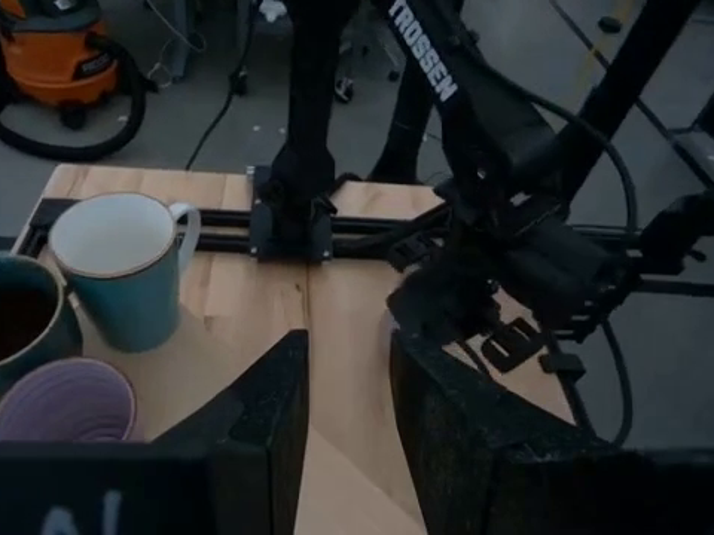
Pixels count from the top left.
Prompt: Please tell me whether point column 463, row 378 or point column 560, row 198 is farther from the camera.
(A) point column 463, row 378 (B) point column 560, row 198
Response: B

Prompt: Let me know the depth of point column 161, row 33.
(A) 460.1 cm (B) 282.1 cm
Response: B

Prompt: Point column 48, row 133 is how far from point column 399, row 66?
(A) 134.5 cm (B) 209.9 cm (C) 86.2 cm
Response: B

